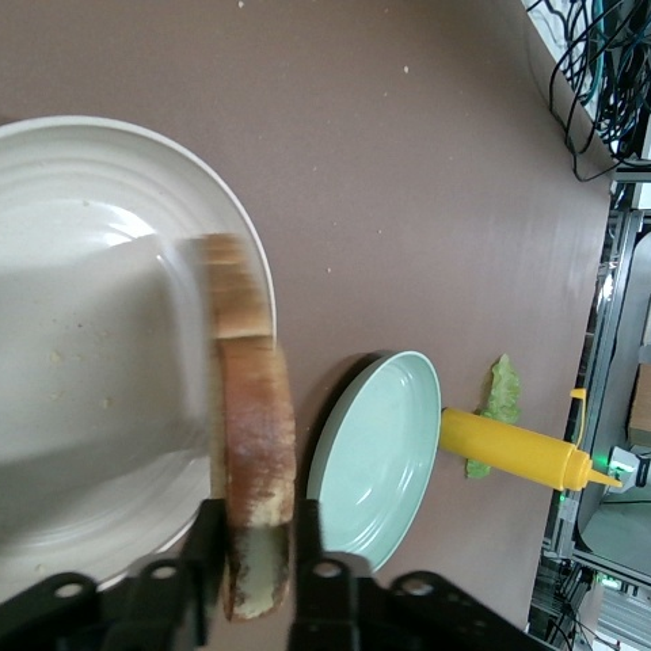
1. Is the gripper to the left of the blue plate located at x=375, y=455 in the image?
Yep.
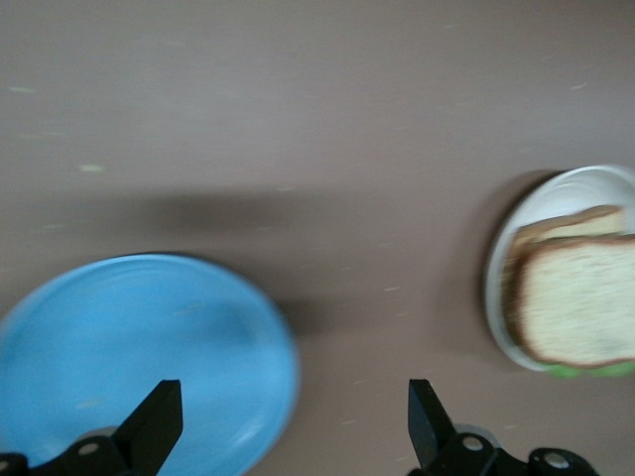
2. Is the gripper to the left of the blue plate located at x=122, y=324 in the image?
Nope.
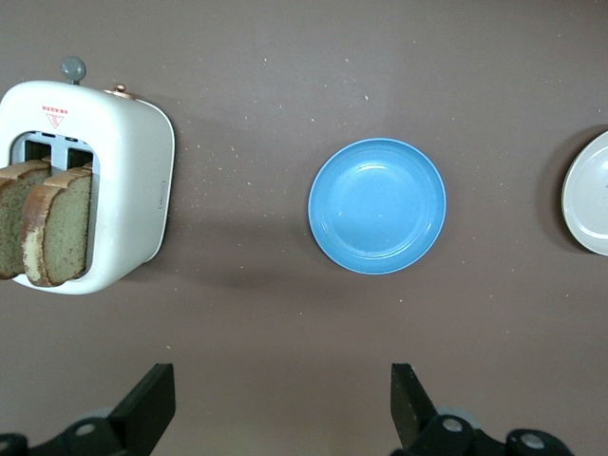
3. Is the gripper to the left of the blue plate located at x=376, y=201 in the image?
Yep.
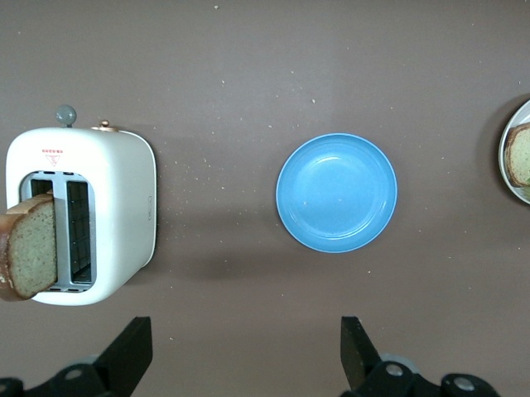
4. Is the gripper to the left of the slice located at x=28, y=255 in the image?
Nope.
